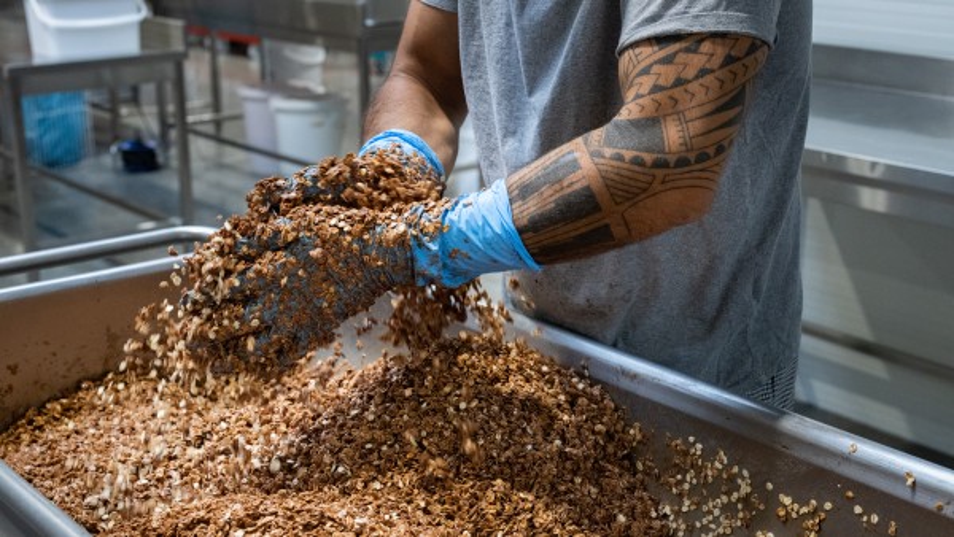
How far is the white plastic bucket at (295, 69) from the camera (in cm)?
558.6
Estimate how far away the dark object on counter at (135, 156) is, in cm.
566.8
